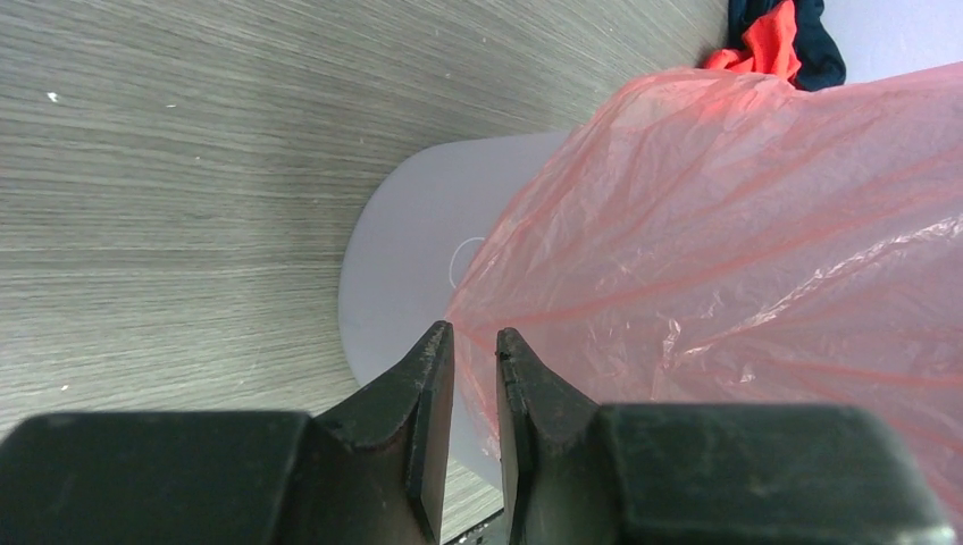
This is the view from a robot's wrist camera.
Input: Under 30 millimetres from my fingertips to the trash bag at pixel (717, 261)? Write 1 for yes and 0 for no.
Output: 0
